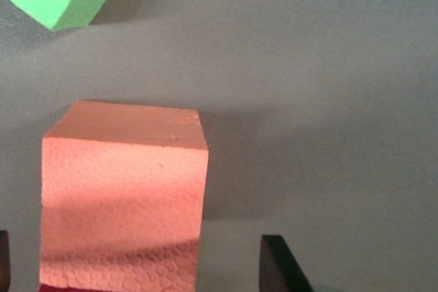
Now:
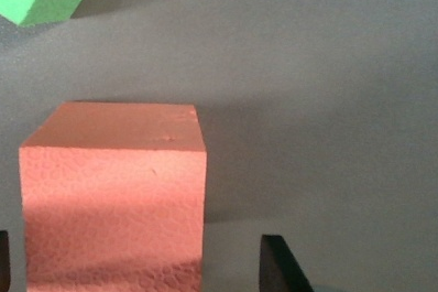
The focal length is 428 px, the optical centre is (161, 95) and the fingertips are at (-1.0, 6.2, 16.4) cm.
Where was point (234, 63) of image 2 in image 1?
[236, 74]
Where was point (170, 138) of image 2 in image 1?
[176, 137]
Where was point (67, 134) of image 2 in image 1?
[85, 129]
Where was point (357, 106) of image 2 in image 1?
[345, 119]
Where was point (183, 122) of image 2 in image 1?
[187, 124]
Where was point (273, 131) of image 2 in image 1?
[267, 138]
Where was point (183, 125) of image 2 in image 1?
[187, 126]
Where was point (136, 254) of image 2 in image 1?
[140, 239]
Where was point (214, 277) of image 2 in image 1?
[206, 271]
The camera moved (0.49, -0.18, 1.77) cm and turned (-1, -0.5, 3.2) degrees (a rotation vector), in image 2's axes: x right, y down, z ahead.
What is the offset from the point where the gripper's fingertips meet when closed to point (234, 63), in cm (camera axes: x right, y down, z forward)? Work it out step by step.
Match in image 1: (236, 74)
Lens distortion: small
Corrected for the turn = (236, 74) rotated by (1, 0.5, -3.2) degrees = (238, 62)
Shift in x = 238 - 234 = 4 px, too small to triangulate
Depth by eye ~ 18.8 cm
Right of the camera = (x - centre x) * depth / focal length = (234 - 161) * 18.8 / 428 = 3.2 cm
Down from the camera = (y - centre y) * depth / focal length = (63 - 95) * 18.8 / 428 = -1.4 cm
Offset = (right, down, depth) - fingertips = (3.2, -1.4, 18.8) - (-1.0, 6.2, 16.4) = (4.2, -7.6, 2.4) cm
Is that point where the fingertips would close? no
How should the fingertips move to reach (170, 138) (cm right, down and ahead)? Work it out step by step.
Match in image 1: (176, 137)
Lens distortion: small
Corrected for the turn = (176, 137) rotated by (1, 0.5, -3.2) degrees = (182, 128)
Shift in x = 182 - 170 = 12 px
Pixels from centre = 182 - 161 = 21 px
Depth = (focal length * move right - pixels from centre * move ahead) / shift = (428 * 0.49 - 21 * 1.77) / 12 = (209.72 - 37.17) / 12 = 172.55 / 12 = 14.4 cm
Right of the camera = (x - centre x) * depth / focal length = (170 - 161) * 14.4 / 428 = 0.3 cm
Down from the camera = (y - centre y) * depth / focal length = (138 - 95) * 14.4 / 428 = 1.4 cm
Offset = (right, down, depth) - fingertips = (0.3, 1.4, 14.4) - (-1.0, 6.2, 16.4) = (1.3, -4.8, -2.0) cm
Is that point where the fingertips would close? no
